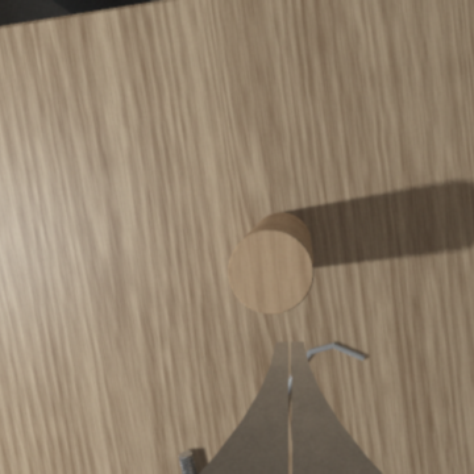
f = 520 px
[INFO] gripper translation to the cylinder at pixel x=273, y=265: Left by 0.006 m, up by 0.001 m, forward by 0.065 m
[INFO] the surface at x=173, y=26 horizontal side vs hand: Left
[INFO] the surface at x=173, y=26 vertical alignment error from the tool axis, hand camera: Up by 0.096 m
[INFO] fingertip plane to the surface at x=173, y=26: 0.171 m
